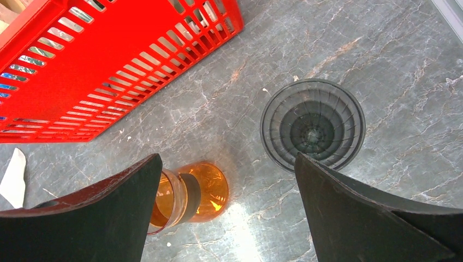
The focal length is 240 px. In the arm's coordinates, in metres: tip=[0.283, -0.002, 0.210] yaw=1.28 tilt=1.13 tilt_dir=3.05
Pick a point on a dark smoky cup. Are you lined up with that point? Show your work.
Dark smoky cup: at (312, 124)
Where the gripper would land if lowered straight down: (282, 170)
Error right in the picture ≈ 0.046 m
Error up in the picture ≈ 0.059 m
Picture right, in the arm's axes = (cos(yaw), sin(yaw)) = (cos(1.28), sin(1.28)) = (0.287, 0.958)
Picture up, in the arm's axes = (-sin(yaw), cos(yaw)) = (-0.958, 0.287)
Move = error right × picture right + error up × picture up = 0.046 × (0.287, 0.958) + 0.059 × (-0.958, 0.287) = (-0.043, 0.061) m
New position = tip + move = (0.283, -0.002) + (-0.043, 0.061) = (0.240, 0.059) m
Distance to move = √((-0.043)² + 0.061²) = 0.075 m
Lined up (within 0.02 m)? 0.075 ≥ 0.02, so no
